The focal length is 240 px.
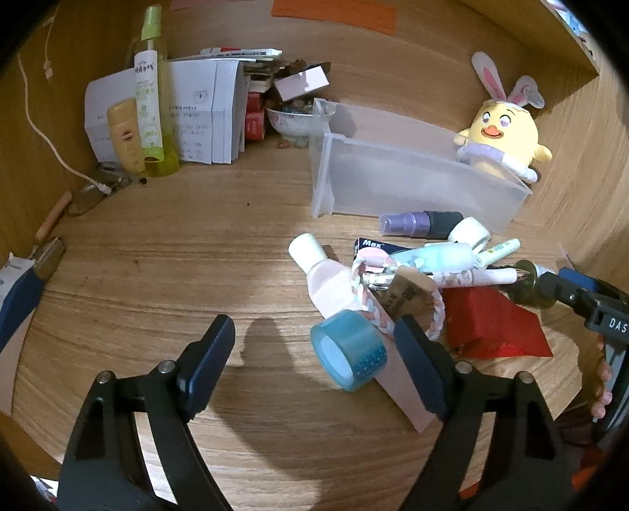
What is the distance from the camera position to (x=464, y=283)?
137 mm

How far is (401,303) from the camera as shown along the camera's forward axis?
0.444 feet

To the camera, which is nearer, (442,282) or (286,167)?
(442,282)

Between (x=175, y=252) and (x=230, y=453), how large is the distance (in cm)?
14.7

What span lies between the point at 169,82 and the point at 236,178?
0.149m

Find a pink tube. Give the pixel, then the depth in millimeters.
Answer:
(334, 286), 146 millimeters

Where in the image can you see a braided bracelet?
(397, 298)

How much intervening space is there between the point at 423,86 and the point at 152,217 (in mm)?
480

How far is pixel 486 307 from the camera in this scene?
0.133 metres

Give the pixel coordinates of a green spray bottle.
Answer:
(151,98)

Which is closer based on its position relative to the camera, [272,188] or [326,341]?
[326,341]

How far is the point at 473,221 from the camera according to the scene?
18.5 centimetres

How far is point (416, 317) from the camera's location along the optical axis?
13.5 cm

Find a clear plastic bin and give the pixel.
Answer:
(413, 177)

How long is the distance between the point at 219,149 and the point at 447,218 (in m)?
0.261

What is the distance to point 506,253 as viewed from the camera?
0.204m

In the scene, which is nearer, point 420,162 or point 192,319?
point 192,319

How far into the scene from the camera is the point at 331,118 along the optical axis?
0.940 feet

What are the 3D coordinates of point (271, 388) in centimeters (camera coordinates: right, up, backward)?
(-2.2, -7.1, -11.2)

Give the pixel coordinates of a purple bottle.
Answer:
(420,224)

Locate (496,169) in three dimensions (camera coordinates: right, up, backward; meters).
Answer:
(0.291, 0.137, -0.288)

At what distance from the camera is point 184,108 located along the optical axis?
214 millimetres

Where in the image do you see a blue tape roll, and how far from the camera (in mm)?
[348,361], 95 mm
